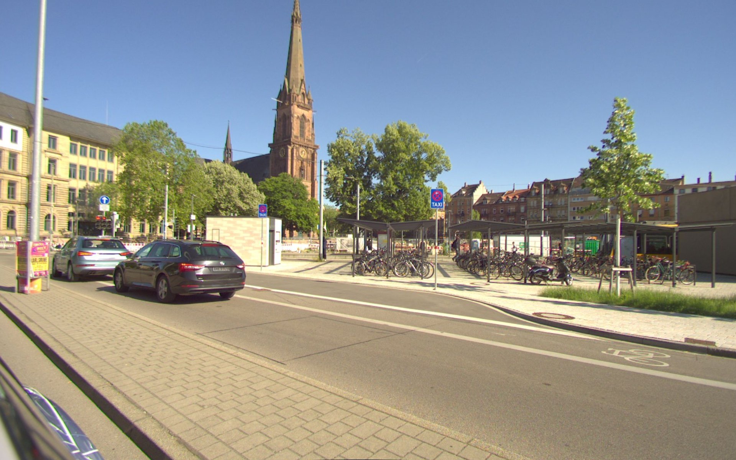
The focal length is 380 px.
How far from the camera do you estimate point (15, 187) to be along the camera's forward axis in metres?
61.7

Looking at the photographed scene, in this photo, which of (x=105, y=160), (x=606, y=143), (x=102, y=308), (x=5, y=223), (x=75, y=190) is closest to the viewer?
(x=102, y=308)

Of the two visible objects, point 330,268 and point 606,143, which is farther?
point 330,268

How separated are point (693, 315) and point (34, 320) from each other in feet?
42.8

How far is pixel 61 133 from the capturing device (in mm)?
66180

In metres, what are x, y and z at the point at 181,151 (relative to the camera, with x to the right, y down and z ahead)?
(-31.62, -13.05, 66.94)

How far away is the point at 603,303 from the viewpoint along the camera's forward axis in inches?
410

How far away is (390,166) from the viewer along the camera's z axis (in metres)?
58.9

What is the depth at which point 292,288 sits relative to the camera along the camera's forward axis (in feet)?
42.1

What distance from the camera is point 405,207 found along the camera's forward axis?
5969 cm

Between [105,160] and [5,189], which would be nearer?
[5,189]

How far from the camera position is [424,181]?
61.3 m

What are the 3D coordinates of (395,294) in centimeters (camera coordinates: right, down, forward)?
(97, 188, 1118)

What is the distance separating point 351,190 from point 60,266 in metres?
49.0

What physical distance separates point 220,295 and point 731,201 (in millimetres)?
25459

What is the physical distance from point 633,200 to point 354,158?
180 ft

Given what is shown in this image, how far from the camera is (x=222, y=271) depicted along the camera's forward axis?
9105mm

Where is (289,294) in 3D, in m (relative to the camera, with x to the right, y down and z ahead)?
(-2.12, 1.89, 11.22)

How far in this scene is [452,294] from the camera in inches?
440

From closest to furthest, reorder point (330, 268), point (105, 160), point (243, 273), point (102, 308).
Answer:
point (102, 308) → point (243, 273) → point (330, 268) → point (105, 160)

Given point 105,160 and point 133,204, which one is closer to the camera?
point 133,204

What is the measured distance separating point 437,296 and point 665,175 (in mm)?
7806

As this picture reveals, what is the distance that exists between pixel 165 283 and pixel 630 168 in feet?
43.0
